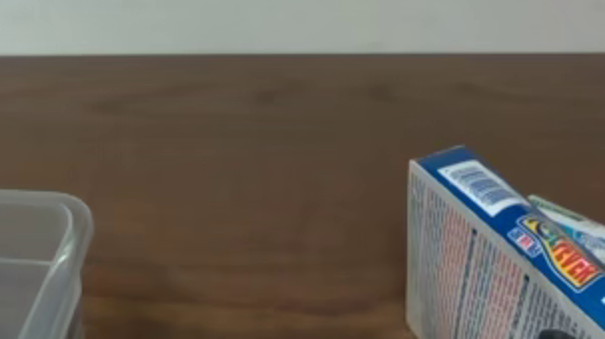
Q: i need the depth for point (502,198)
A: roughly 24.7 cm
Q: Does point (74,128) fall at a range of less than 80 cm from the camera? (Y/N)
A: Y
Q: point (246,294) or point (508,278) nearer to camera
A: point (508,278)
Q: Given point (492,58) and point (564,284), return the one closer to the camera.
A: point (564,284)
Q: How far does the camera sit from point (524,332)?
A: roughly 23.6 cm
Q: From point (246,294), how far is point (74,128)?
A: roughly 22.3 cm
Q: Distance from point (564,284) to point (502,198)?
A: roughly 4.2 cm
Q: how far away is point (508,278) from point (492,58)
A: roughly 41.0 cm
